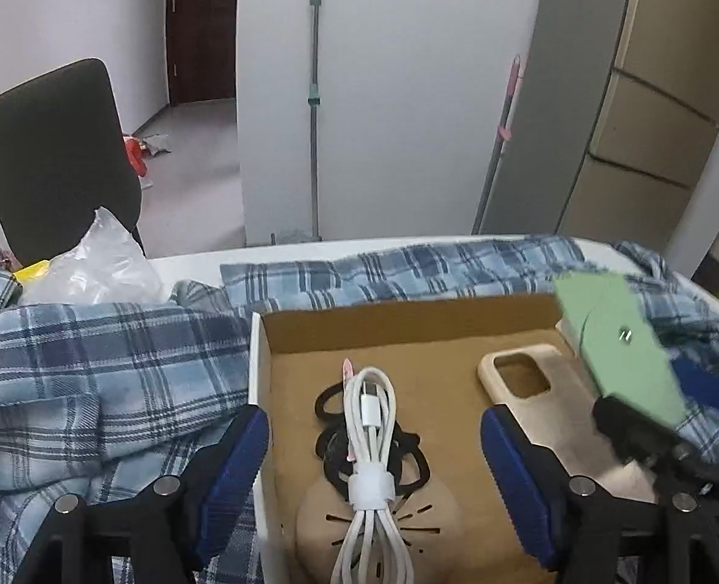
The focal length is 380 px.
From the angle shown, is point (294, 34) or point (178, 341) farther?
point (294, 34)

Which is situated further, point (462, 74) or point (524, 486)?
point (462, 74)

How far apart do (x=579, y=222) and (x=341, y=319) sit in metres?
0.968

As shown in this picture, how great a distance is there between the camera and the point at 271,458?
0.181 metres

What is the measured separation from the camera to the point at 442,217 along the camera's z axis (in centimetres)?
145.0

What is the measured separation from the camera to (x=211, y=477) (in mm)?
79

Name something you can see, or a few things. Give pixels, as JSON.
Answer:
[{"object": "blue plaid shirt", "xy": [38, 388]}]

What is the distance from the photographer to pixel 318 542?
0.467 feet

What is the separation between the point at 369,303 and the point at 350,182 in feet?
3.799

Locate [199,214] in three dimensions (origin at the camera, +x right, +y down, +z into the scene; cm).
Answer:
(-81.1, -39.8, 176.3)

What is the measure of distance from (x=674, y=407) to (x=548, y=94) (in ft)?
3.693

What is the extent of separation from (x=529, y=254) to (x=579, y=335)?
234mm

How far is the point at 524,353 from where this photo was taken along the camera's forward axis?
240mm

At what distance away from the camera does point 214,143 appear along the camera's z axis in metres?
2.476

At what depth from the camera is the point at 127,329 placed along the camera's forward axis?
7.47 inches

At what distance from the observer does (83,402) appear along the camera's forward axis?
5.95 inches

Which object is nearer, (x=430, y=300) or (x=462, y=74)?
(x=430, y=300)

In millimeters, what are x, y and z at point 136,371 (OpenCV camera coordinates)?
(-127, 43, 183)
